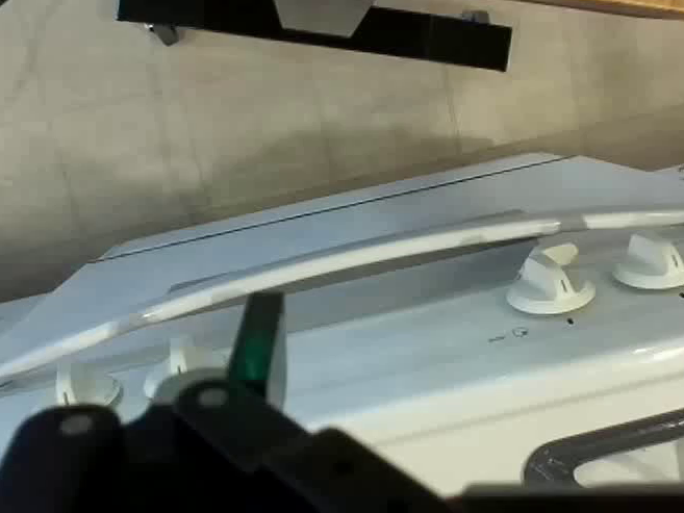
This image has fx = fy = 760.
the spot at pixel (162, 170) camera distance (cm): 134.2
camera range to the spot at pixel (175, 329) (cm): 61.9
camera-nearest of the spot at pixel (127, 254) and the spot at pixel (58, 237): spot at pixel (127, 254)
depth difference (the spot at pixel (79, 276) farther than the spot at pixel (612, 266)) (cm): 44.9
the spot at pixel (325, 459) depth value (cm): 9.5
